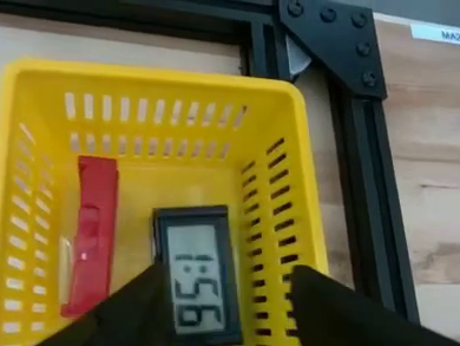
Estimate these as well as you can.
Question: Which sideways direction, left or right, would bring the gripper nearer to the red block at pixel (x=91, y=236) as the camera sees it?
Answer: left

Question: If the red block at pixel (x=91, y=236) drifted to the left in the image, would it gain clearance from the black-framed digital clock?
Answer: yes

